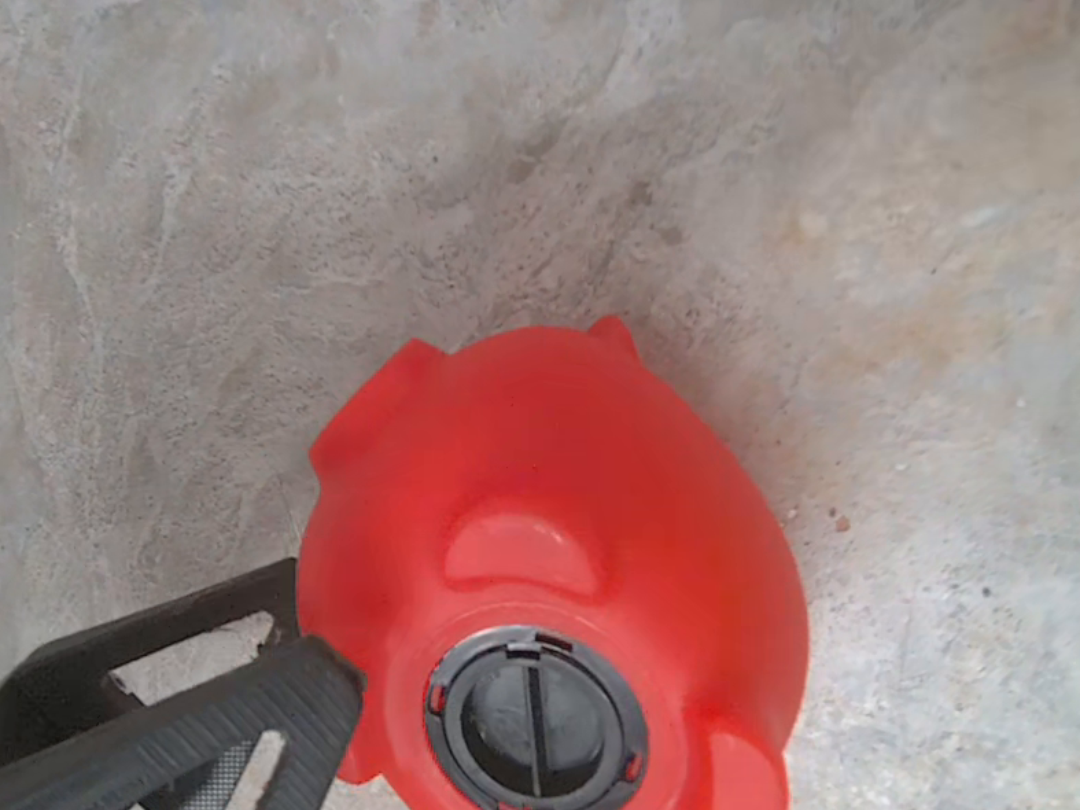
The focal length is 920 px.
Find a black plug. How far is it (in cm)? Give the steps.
Pixel: (534, 728)
Edges: (428, 702), (647, 756)
Apparent size = √((647 − 428)² + (756 − 702)²) = 226 px
Actual size ≈ 4.3 cm
Distance = focal length × actual size ÷ apparent size = 920 × 4.3 ÷ 226 = 17.5 cm
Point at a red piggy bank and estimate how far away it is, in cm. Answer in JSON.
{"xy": [579, 503], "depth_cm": 16.3}
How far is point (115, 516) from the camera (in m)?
0.360
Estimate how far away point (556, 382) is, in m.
0.183
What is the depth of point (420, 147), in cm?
27.4
